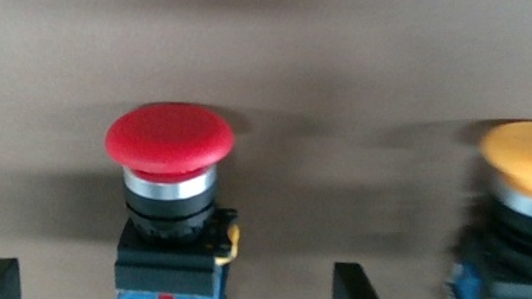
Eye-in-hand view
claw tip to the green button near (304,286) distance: can't see any green button
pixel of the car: car not found
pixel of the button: (169,218)
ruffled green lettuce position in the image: not found
